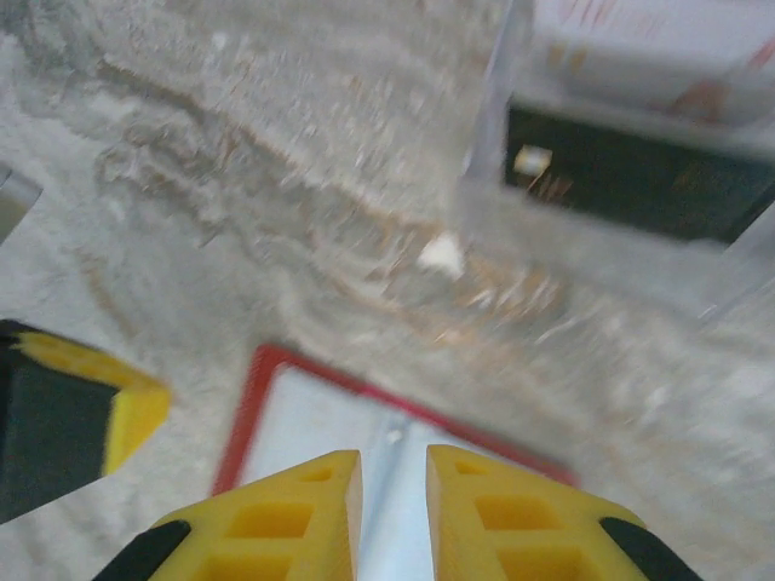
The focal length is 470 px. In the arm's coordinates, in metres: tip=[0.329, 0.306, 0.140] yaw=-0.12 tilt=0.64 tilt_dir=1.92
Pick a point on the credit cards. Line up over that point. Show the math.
Credit cards: at (630, 182)
Going straight down, the gripper lands at: (483, 402)
Offset right in the picture ≈ 0.060 m
Offset up in the picture ≈ 0.080 m
Picture right, in the arm's axes = (cos(yaw), sin(yaw)) = (cos(-0.12), sin(-0.12)) = (0.993, -0.120)
Picture up, in the arm's axes = (-sin(yaw), cos(yaw)) = (0.120, 0.993)
Move = offset right × picture right + offset up × picture up = 0.060 × (0.993, -0.120) + 0.080 × (0.120, 0.993) = (0.069, 0.072) m
New position = tip + move = (0.329, 0.306) + (0.069, 0.072) = (0.398, 0.378) m
Distance to move = √(0.069² + 0.072²) = 0.100 m
Lined up to begin with (within 0.02 m)? 0.100 ≥ 0.02, so no
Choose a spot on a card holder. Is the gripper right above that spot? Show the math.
Card holder: at (304, 418)
Going straight down, the gripper lands at: (483, 402)
Offset right in the picture ≈ -0.086 m
Offset up in the picture ≈ -0.009 m
Picture right, in the arm's axes = (cos(yaw), sin(yaw)) = (cos(-0.12), sin(-0.12)) = (0.993, -0.120)
Picture up, in the arm's axes = (-sin(yaw), cos(yaw)) = (0.120, 0.993)
Move = offset right × picture right + offset up × picture up = -0.086 × (0.993, -0.120) + (-0.009) × (0.120, 0.993) = (-0.086, 0.001) m
New position = tip + move = (0.329, 0.306) + (-0.086, 0.001) = (0.243, 0.307) m
Distance to move = √((-0.086)² + 0.001²) = 0.086 m
Lined up (within 0.02 m)? 0.086 ≥ 0.02, so no
